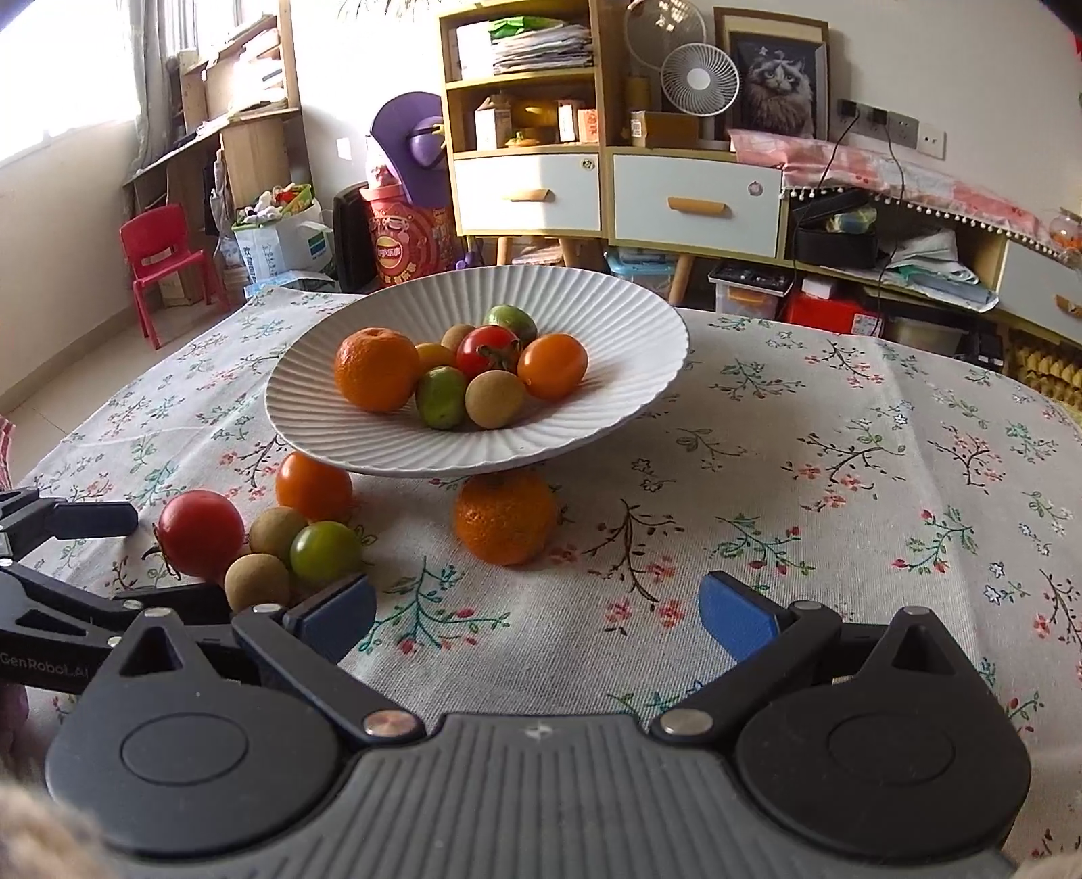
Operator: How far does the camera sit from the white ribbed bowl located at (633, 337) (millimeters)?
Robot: 249 mm
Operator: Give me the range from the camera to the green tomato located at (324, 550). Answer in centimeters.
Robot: 16.6 cm
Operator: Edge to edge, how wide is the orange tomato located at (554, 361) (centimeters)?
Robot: 3.3 cm
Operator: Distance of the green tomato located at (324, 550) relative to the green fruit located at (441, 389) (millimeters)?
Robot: 94 mm
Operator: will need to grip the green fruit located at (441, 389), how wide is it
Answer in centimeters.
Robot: 2.4 cm
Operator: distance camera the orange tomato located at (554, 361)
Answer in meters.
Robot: 0.226 m
